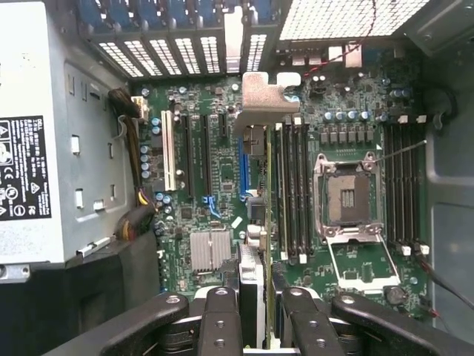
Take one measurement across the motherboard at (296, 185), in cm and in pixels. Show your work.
True span ≈ 31.1 cm
Endpoints: (145, 188), (424, 183)
Span in the image = √((424 − 145)² + (188 − 183)²) = 279 px
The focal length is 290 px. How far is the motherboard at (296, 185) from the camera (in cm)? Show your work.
Distance from the camera = focal length × true span / span in the image = 290 × 31.1 / 279 = 32.3 cm
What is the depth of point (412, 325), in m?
0.086
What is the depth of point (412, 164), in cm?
32.7
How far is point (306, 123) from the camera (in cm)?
30.8
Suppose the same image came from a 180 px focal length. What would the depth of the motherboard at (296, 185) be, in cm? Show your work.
Distance from the camera = focal length × true span / span in the image = 180 × 31.1 / 279 = 20.1 cm
